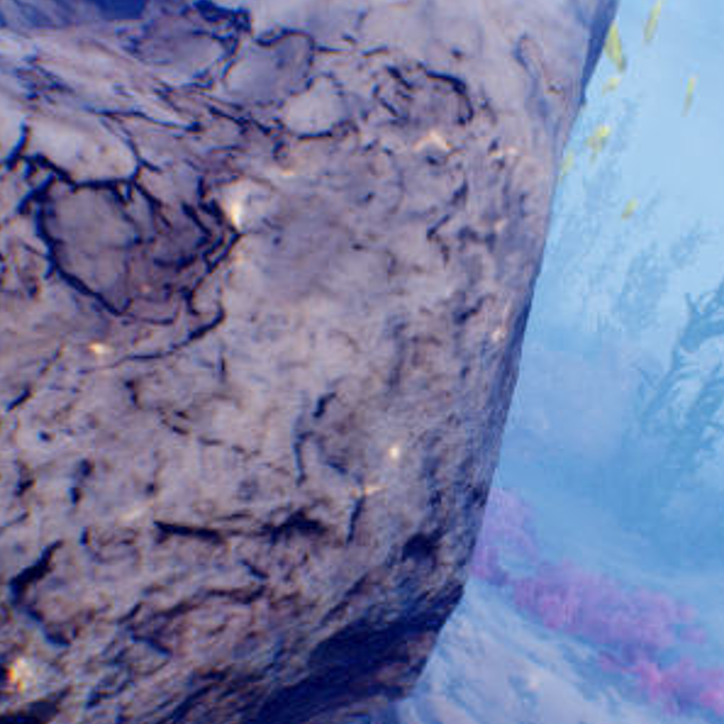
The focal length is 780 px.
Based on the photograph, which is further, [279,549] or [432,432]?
[432,432]

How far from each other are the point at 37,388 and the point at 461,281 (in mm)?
1910

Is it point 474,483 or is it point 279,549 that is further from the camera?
point 474,483

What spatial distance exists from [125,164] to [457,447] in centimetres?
196

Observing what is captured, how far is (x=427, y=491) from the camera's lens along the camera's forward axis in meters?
3.76

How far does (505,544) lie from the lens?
14.4 meters

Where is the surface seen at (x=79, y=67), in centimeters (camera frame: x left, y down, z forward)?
(136, -146, 450)

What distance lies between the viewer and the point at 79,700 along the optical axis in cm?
321

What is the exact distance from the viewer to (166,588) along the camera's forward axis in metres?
3.35

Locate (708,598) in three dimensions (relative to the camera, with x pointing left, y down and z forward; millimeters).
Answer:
(-7063, 4852, 14549)

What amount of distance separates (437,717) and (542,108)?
18.2 ft

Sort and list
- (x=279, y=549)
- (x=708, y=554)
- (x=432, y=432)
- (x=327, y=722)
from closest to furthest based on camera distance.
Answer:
(x=279, y=549)
(x=432, y=432)
(x=327, y=722)
(x=708, y=554)

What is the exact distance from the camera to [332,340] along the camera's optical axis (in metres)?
3.65

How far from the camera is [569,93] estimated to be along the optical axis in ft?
13.8

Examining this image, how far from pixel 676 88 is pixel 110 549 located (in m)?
52.8

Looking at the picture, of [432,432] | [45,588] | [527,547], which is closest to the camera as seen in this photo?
[45,588]

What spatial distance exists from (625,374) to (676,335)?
1391 cm

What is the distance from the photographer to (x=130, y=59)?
4.79 meters

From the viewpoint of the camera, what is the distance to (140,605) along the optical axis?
3.31m

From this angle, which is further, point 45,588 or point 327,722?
point 327,722

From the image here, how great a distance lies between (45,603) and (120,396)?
864mm

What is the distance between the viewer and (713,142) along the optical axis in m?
61.0

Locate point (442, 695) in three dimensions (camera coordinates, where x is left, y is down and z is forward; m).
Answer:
(-0.80, 3.27, 7.36)
